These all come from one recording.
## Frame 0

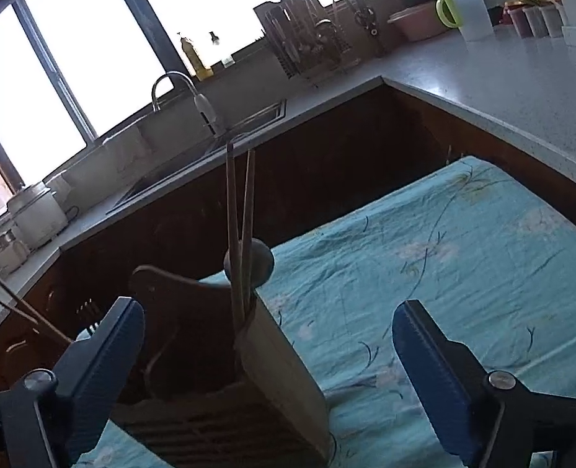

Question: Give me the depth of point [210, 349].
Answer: In camera coordinates, point [210, 349] has a depth of 267 mm.

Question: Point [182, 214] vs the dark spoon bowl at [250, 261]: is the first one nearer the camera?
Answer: No

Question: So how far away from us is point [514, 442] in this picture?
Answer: The distance between the lens and point [514, 442] is 56 mm.

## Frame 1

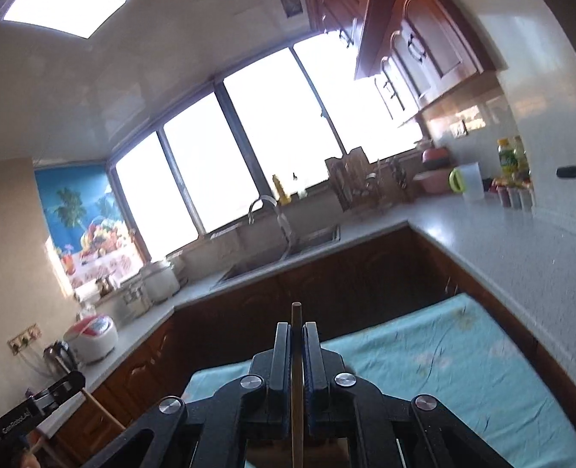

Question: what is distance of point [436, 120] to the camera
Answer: Seen from the camera, point [436, 120] lies at a depth of 1426 mm.

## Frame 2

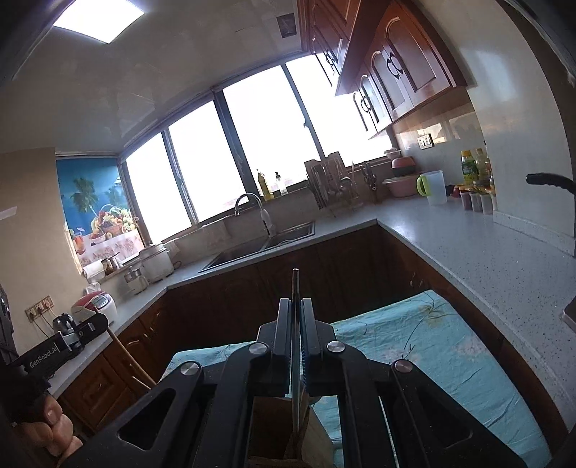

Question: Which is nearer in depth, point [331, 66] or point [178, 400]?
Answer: Of point [331, 66] and point [178, 400], the camera is closer to point [178, 400].

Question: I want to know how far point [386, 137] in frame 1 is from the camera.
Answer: The distance from the camera to point [386, 137] in frame 1 is 1730 mm.

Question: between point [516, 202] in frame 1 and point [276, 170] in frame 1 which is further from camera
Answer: Of point [516, 202] in frame 1 and point [276, 170] in frame 1, the one sitting further away is point [276, 170] in frame 1.

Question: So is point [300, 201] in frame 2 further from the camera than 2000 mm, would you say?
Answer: No

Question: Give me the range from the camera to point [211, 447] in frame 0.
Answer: Along the camera's viewing axis, point [211, 447] in frame 0 is 260 mm out.

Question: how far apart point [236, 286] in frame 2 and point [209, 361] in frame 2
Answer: A straight line from point [236, 286] in frame 2 to point [209, 361] in frame 2 would be 779 mm long.

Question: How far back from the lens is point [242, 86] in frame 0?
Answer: The distance between the lens and point [242, 86] in frame 0 is 1620 mm.

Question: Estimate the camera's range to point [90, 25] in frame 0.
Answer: Point [90, 25] in frame 0 has a depth from the camera of 1636 mm.

